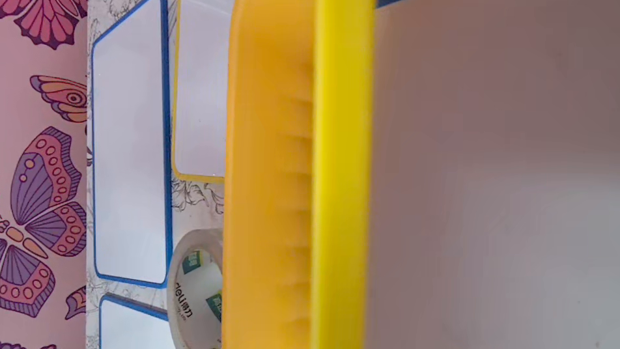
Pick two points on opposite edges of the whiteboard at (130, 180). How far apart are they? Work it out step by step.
Actual span ≈ 30.3 cm
Opposite edges: (127, 13), (133, 282)
Apparent span = √((133 - 127)² + (282 - 13)²) = 269 px
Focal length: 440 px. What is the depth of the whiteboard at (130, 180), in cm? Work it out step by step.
Depth = focal length × actual span / apparent span = 440 × 30.3 / 269 = 49.6 cm
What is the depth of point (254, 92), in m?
0.253
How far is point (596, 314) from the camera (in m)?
0.189
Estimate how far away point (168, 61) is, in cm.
46.4
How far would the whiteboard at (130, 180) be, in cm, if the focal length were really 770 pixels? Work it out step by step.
Depth = focal length × actual span / apparent span = 770 × 30.3 / 269 = 86.7 cm
